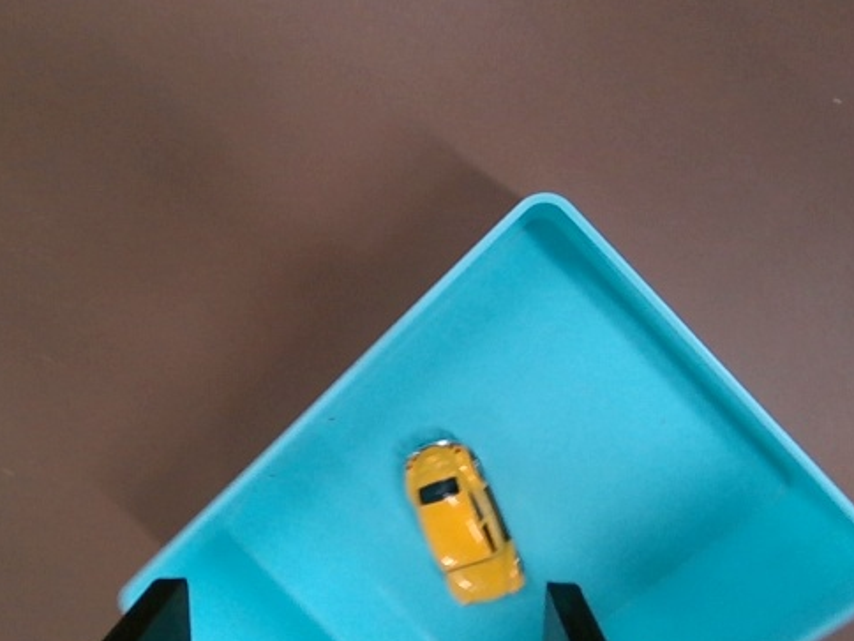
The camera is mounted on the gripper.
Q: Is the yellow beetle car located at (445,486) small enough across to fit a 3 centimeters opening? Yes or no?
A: No.
